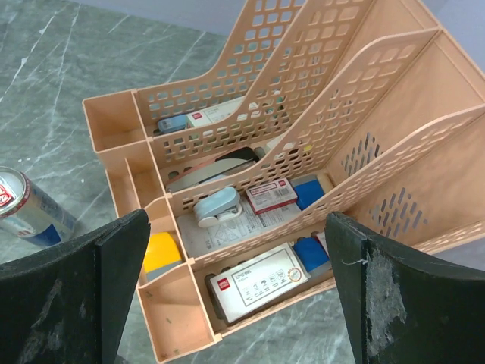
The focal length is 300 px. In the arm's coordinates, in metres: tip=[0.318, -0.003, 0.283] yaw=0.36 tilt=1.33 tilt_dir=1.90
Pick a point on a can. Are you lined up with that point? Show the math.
Can: at (31, 215)
Going straight down, the gripper lands at: (215, 277)
Gap right in the picture ~ -0.190 m
Gap up in the picture ~ 0.045 m
Picture right, in the arm's axes = (cos(yaw), sin(yaw)) = (cos(0.36), sin(0.36)) = (0.936, 0.352)
Picture up, in the arm's axes = (-sin(yaw), cos(yaw)) = (-0.352, 0.936)
Move = gap right * picture right + gap up * picture up = -0.190 * (0.936, 0.352) + 0.045 * (-0.352, 0.936) = (-0.194, -0.025) m
Goal = tip + move = (0.318, -0.003) + (-0.194, -0.025) = (0.124, -0.028) m
Length of the move = sqrt((-0.194)**2 + (-0.025)**2) = 0.196 m
Lined up (within 0.02 m)? 0.196 >= 0.02, so no
